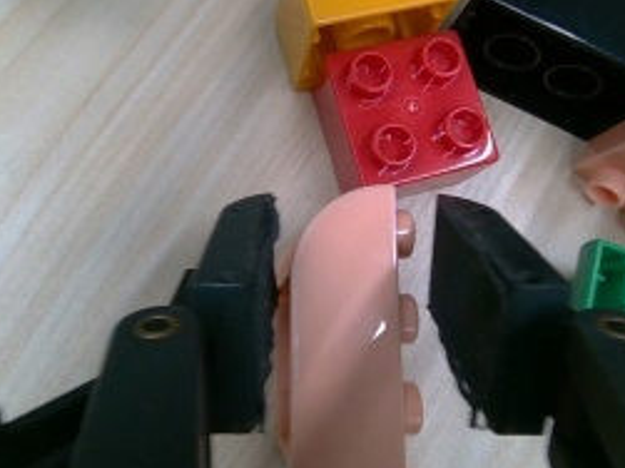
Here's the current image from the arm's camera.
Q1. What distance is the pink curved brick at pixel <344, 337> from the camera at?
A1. Maybe 85 mm.

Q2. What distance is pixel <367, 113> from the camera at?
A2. Maybe 114 mm.

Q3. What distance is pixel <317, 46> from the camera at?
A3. Maybe 111 mm.

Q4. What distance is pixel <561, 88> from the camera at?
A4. Maybe 128 mm.

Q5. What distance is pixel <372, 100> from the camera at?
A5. Maybe 114 mm.

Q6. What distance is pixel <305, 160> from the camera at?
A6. Maybe 131 mm.

